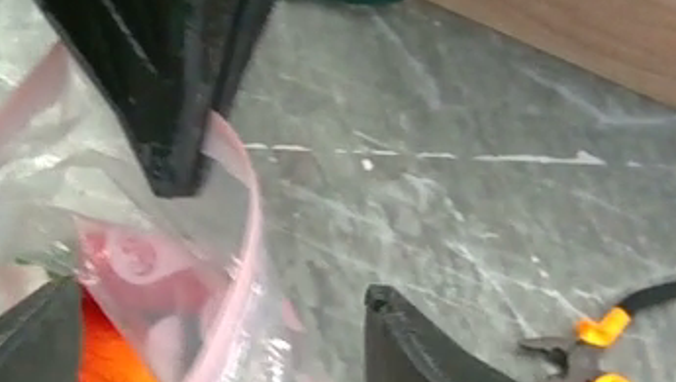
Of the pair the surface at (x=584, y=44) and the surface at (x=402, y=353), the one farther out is the surface at (x=584, y=44).
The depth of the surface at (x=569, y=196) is 57.8 cm.
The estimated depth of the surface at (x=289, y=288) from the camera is 48.2 cm.
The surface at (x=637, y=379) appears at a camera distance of 54.2 cm.
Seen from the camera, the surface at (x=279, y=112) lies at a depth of 52.4 cm.
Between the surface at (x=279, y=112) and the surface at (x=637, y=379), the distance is 27.5 cm.
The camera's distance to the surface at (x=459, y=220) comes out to 54.1 cm.
